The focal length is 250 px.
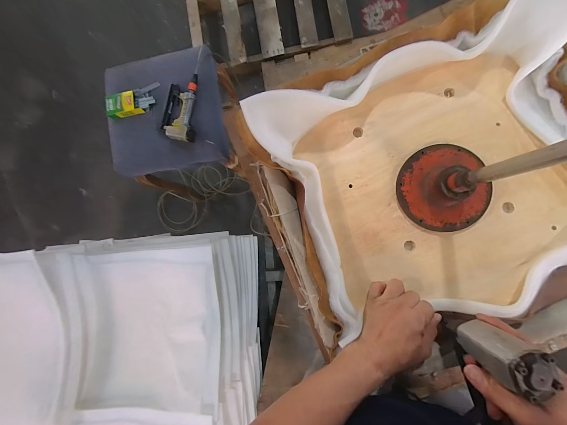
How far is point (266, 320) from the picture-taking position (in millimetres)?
1452

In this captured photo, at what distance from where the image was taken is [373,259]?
1.414 feet

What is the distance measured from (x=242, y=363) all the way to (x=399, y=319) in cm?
102.3

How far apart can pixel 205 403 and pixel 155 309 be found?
14.64 inches

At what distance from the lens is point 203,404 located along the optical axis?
82.7cm

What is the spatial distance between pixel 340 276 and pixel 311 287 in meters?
0.06

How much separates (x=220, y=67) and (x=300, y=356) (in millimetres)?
1409

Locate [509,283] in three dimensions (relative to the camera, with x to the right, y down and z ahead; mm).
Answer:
(366, 114, 397)

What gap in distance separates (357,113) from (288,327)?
1.12 metres

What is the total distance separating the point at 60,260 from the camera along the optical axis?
867mm

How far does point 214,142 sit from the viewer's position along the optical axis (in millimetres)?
911

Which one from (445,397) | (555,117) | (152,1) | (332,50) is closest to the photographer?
(555,117)

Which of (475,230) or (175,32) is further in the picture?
(175,32)

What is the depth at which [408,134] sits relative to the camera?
1.413ft

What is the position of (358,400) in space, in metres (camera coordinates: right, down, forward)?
(0.098, 0.248, 0.324)

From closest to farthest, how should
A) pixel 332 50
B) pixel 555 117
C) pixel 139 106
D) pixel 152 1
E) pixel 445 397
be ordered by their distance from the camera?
pixel 555 117 → pixel 445 397 → pixel 139 106 → pixel 332 50 → pixel 152 1

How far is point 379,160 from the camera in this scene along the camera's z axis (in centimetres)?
43.7

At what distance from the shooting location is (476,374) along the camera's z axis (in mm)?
307

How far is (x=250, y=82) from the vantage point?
160.7 centimetres

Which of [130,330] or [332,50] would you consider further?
[332,50]

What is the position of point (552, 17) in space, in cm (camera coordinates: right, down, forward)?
(39.2, -28.4, 35.8)

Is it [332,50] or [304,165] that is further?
[332,50]

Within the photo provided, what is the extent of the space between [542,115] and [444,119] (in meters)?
0.15
